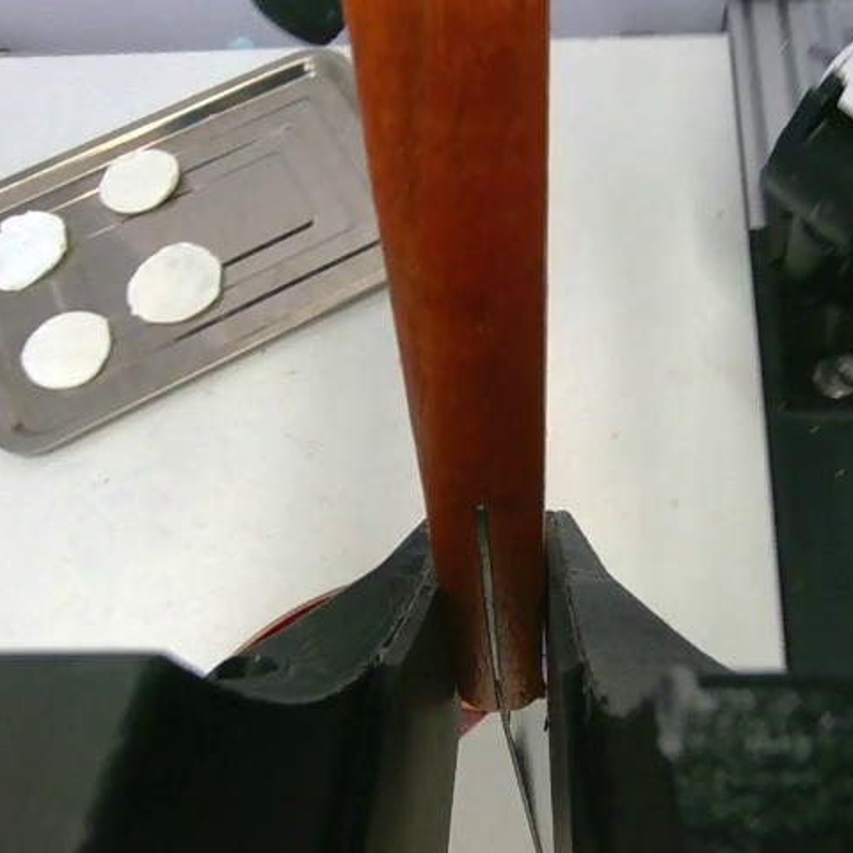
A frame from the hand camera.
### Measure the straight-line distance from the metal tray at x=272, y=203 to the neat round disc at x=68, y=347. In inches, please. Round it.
7 in

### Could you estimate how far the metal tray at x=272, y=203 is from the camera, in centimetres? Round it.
59 cm

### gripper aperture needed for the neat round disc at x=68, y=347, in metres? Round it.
0.06 m

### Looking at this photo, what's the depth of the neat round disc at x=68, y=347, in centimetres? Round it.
54 cm

